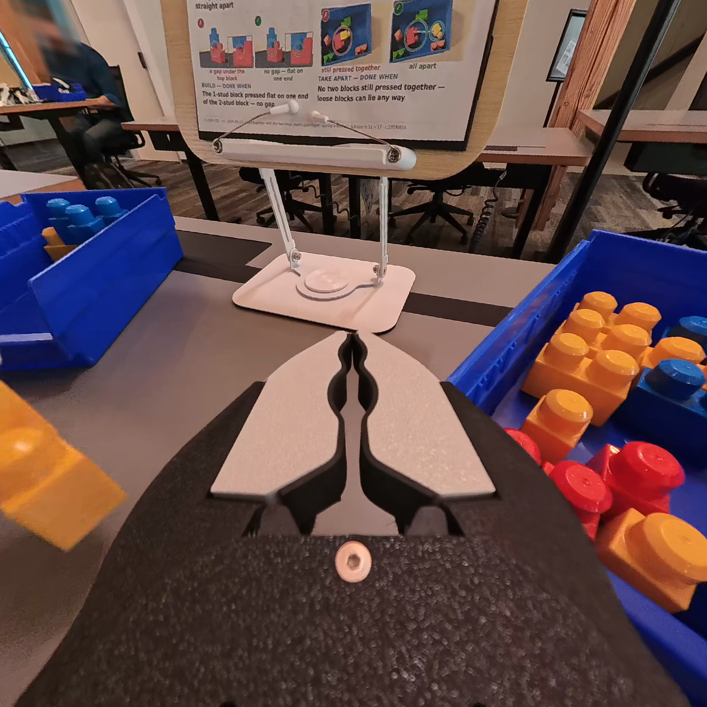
Prompt: What's the depth of the point at column 568, row 217 in this frame (mm)? Tell me briefly.
Response: Its depth is about 1188 millimeters.

Prompt: Camera-to-point at column 480, row 132 range (mm)? Tell me briefly.
Response: It's roughly 242 millimeters from the lens.

Prompt: What is the distance between the point at column 453, row 552 and the point at column 568, row 217, measured point to point (mm)? Tell me briefly.
Response: It comes to 1531 millimeters.

Prompt: Based on this photo, what's the distance between the point at column 484, row 483 and the point at column 341, row 179 (mm)? Tell me briefly.
Response: approx 4117 millimeters

